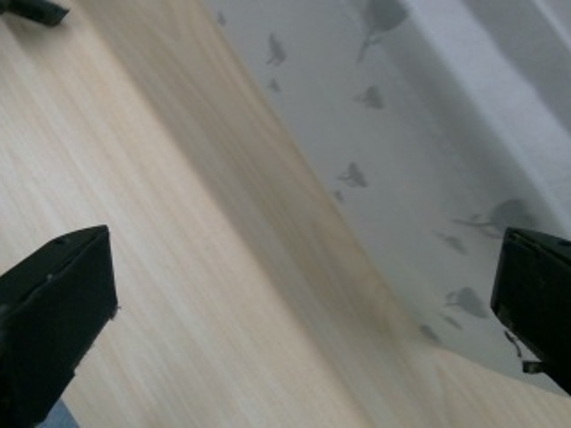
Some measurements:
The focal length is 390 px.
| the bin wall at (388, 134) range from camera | 19 cm. |
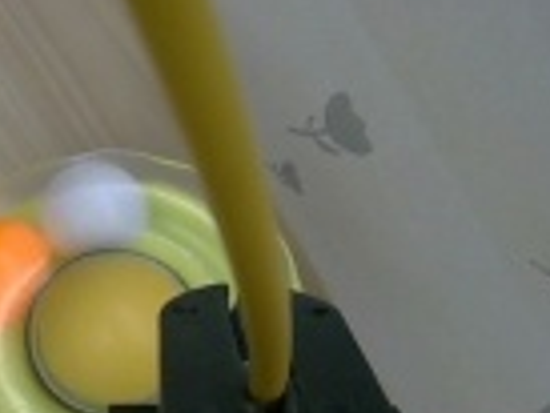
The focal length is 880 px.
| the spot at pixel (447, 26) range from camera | 19 cm. |
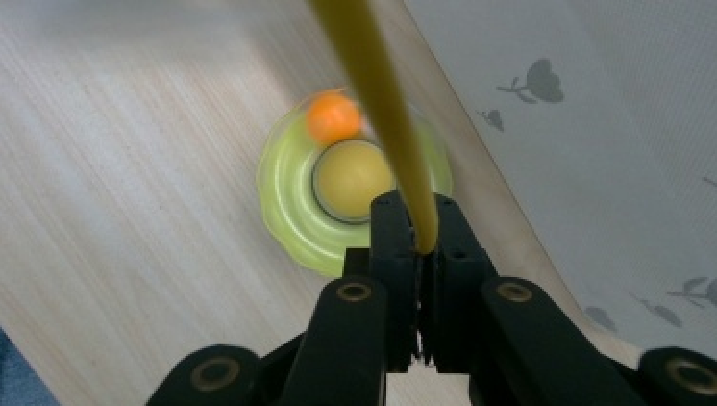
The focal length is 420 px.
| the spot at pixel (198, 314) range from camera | 22 cm. |
